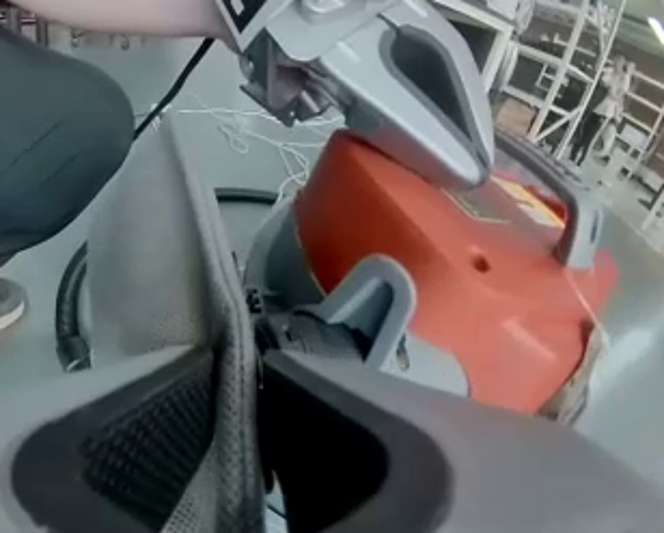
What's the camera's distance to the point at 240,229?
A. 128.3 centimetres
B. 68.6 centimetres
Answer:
B
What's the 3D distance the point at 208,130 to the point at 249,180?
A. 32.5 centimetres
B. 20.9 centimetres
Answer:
A
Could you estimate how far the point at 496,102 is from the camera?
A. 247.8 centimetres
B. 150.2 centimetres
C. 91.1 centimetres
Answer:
A
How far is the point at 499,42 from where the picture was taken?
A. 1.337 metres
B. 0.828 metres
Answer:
A
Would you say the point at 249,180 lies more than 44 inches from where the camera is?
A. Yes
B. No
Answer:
B
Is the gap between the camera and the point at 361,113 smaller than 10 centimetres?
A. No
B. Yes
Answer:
A
